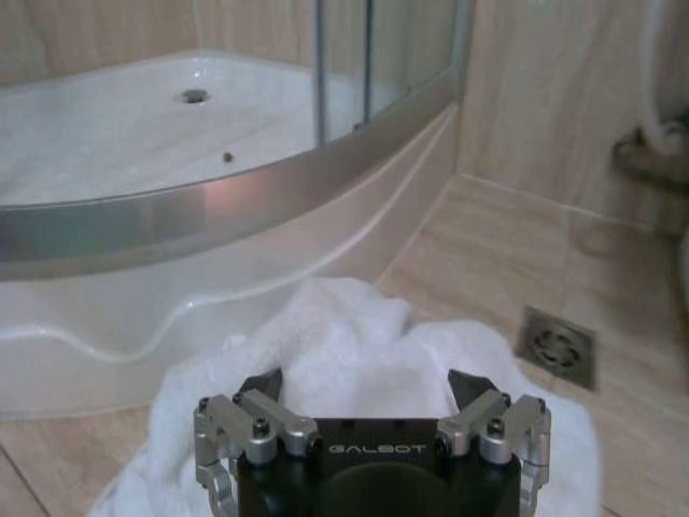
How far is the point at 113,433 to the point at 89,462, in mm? Approximately 26mm
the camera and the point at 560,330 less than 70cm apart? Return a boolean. True
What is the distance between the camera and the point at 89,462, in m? Approximately 0.343m
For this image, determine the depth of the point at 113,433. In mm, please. Approximately 363mm
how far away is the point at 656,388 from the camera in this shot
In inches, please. Approximately 16.5in
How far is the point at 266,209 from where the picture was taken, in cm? Approximately 40.2cm
